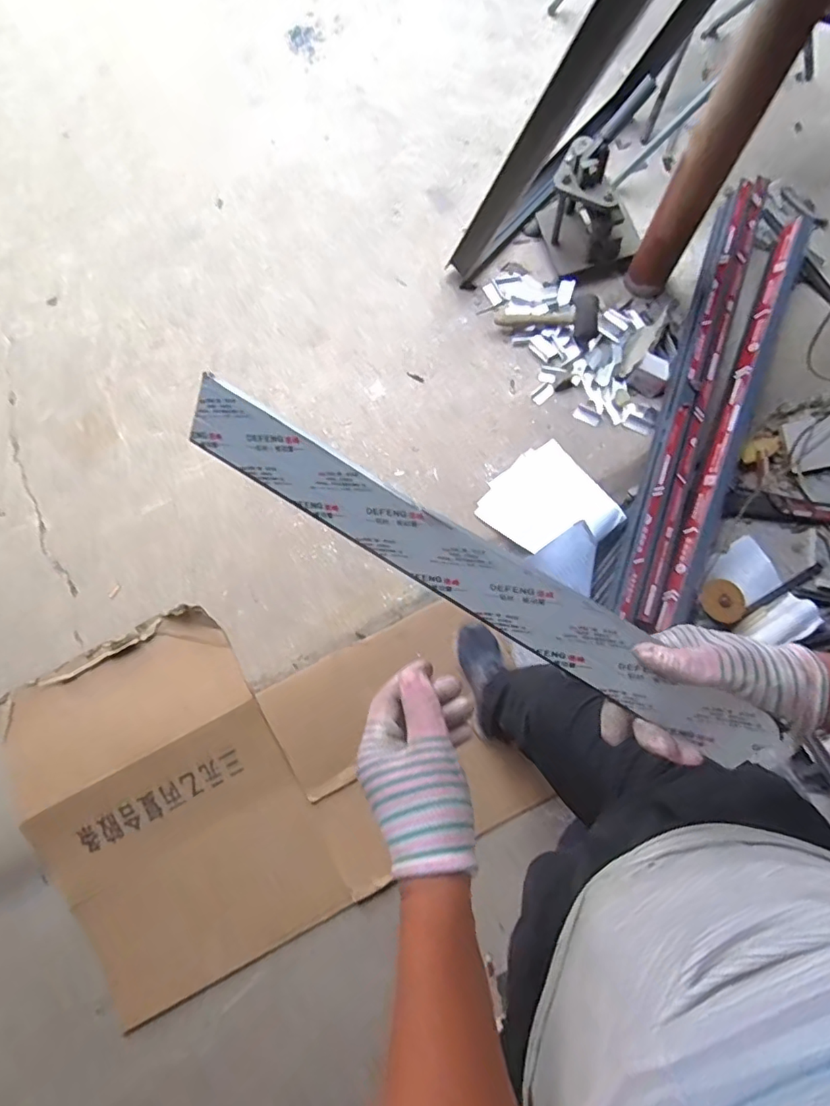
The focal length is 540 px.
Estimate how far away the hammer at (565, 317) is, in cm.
148.3
